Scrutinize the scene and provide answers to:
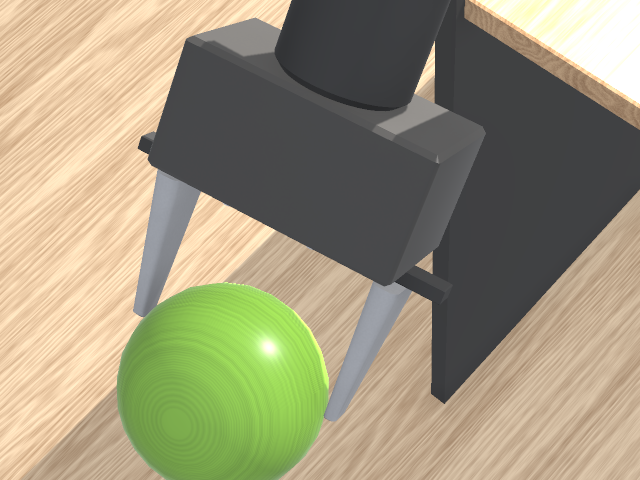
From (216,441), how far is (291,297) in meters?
1.290

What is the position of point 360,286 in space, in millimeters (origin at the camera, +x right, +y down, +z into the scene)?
(49, 57, 1817)

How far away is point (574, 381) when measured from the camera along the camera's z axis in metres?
1.737

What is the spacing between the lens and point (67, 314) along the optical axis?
1.822m

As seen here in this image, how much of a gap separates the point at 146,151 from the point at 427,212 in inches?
4.48

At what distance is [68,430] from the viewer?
174.4 centimetres

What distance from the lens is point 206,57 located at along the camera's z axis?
503mm

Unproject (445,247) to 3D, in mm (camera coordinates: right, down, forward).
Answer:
(120, 7, 1423)

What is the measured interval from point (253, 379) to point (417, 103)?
0.113 metres

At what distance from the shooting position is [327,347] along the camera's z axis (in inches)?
70.02

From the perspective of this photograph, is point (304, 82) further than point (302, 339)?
No

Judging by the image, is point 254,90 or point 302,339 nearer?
point 254,90

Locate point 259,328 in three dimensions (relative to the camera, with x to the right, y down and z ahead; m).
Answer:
(-0.022, 0.032, 0.533)

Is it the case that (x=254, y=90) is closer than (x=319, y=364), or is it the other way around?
(x=254, y=90)

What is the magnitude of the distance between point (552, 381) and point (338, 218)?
128.0cm

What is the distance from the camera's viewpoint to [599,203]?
5.746 feet

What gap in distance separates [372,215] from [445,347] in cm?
112.4

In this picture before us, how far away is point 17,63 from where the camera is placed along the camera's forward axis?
202.2 centimetres

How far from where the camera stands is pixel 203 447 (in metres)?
0.527

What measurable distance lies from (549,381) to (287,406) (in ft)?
4.088

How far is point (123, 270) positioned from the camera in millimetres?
1849
